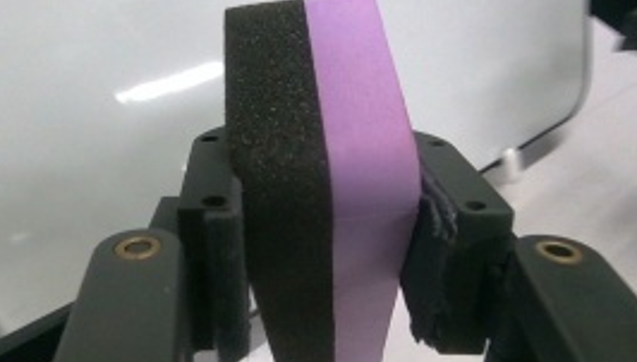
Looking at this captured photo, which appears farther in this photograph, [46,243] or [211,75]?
[211,75]

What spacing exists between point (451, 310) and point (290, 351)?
0.153 feet

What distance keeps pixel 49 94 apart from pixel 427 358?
206 millimetres

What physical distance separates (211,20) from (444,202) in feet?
0.43

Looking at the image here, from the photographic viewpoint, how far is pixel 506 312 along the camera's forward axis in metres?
0.08

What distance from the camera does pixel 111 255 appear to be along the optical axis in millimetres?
72

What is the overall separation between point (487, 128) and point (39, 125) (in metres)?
0.24

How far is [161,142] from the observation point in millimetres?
180

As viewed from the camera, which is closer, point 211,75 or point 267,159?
point 267,159

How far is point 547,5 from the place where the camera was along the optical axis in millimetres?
339

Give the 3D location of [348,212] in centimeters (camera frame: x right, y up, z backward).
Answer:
(0.5, -0.6, -9.2)

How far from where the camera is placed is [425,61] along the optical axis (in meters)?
0.27

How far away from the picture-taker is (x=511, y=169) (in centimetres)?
32.5

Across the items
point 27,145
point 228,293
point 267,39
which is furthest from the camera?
point 27,145

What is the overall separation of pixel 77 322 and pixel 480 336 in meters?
0.07

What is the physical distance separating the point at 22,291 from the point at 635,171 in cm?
42.0

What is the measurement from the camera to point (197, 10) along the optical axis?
0.605 feet

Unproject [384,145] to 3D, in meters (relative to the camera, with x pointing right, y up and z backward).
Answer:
(0.011, 0.006, -0.092)

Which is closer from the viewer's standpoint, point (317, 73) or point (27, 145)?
point (317, 73)

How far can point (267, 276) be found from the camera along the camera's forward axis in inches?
3.95

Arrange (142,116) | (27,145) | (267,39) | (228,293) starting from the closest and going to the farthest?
(228,293) → (267,39) → (27,145) → (142,116)

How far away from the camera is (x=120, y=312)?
6.0 cm

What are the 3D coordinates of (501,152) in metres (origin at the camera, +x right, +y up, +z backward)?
(0.112, 0.017, -0.329)
